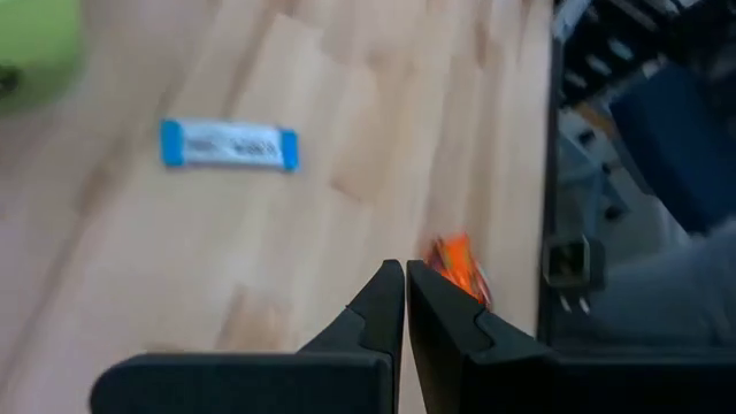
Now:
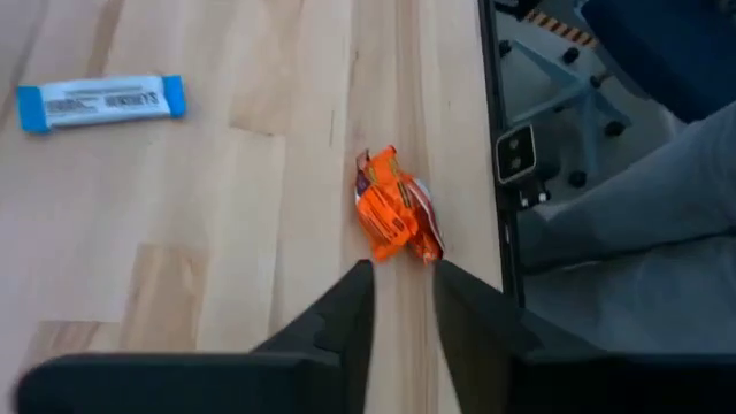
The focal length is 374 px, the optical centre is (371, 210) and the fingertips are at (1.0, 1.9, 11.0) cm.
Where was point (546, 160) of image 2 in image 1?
[596, 273]
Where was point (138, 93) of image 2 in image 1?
[261, 144]
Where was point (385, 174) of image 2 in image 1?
[460, 262]
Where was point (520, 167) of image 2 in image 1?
[569, 274]
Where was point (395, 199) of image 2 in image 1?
[464, 285]
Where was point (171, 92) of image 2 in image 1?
[287, 147]
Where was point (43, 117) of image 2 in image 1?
[181, 152]
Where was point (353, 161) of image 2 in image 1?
[428, 240]
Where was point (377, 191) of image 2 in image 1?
[450, 274]
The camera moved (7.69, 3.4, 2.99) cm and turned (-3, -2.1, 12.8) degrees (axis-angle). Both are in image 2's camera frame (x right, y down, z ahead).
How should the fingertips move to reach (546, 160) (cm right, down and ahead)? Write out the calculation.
Match in image 1: (596, 273)
Lens distortion: small
Without the rotation = (596, 273) rotated by (3, 2.1, -12.8) degrees = (620, 201)
Disparity in x = 620 - 546 = 74 px
Pixels from centre = 620 - 371 = 249 px
Depth = (focal length × move right - pixels from centre × move ahead) / disparity = (374 × 7.69 - 249 × 2.99) / 74 = (2876.06 - 744.51) / 74 = 2131.55 / 74 = 28.8 cm
Right of the camera ≈ 13.7 cm
Down from the camera ≈ -3.9 cm
Offset = (right, down, depth) - fingertips = (13.7, -3.9, 28.8) - (1.0, 1.9, 11.0) = (12.7, -5.8, 17.8) cm
Between the fingers? no
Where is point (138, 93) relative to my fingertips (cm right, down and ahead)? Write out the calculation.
Match in image 1: (261, 144)
Lens distortion: small
Without the rotation = (261, 144) rotated by (3, 2.1, -12.8) degrees = (261, 149)
Disparity in x = 261 - 138 = 123 px
Pixels from centre = 261 - 371 = -110 px
Depth = (focal length × move right - pixels from centre × move ahead) / disparity = (374 × 7.69 - (-110) × 2.99) / 123 = (2876.06 - (-328.9)) / 123 = 3204.96 / 123 = 26.1 cm
Right of the camera ≈ -16.4 cm
Down from the camera ≈ -8.3 cm
Offset = (right, down, depth) - fingertips = (-16.4, -8.3, 26.1) - (1.0, 1.9, 11.0) = (-17.4, -10.2, 15.1) cm
Between the fingers? no
